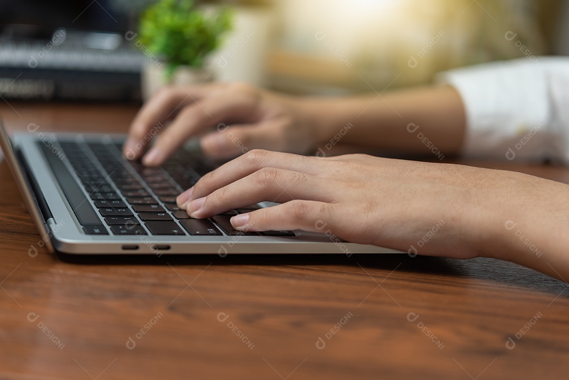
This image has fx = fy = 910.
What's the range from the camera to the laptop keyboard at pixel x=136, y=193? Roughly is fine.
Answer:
Close to 60 cm.
